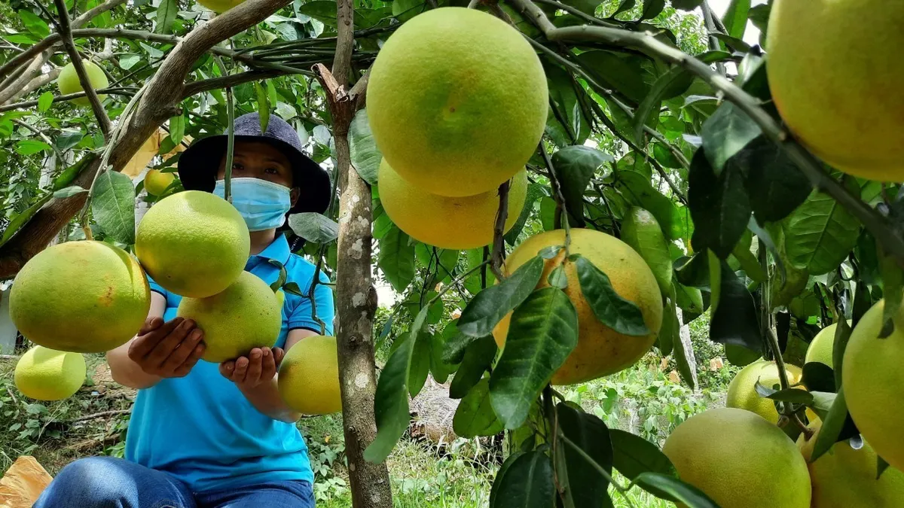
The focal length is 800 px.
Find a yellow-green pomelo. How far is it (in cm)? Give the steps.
Location: (457, 101)
Edge pixels: (448, 7), (465, 196)
Size in the image = √((465 − 448)² + (196 − 7)²) = 190 px
True size ≈ 18.2 cm
Depth = focal length × true size / size in the image = 800 × 18.2 / 190 = 76.6 cm
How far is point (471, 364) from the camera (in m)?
0.846
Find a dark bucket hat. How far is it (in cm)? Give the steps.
Location: (279, 138)
Edge pixels: (187, 149), (328, 174)
Size in the image = √((328 − 187)² + (174 − 149)²) = 143 px
True size ≈ 30.8 cm
Depth = focal length × true size / size in the image = 800 × 30.8 / 143 = 172.3 cm
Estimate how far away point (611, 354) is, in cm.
79.0
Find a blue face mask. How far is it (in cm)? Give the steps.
Location: (258, 202)
Edge pixels: (217, 183), (285, 214)
Size in the image = √((285 − 217)² + (214 − 183)²) = 75 px
True size ≈ 15.6 cm
Depth = focal length × true size / size in the image = 800 × 15.6 / 75 = 166.4 cm
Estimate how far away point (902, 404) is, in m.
0.686
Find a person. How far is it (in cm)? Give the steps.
Location: (227, 398)
Edge pixels: (170, 506), (289, 126)
Size in the image = √((289 − 170)² + (506 − 126)²) = 398 px
True size ≈ 85.3 cm
Depth = focal length × true size / size in the image = 800 × 85.3 / 398 = 171.5 cm
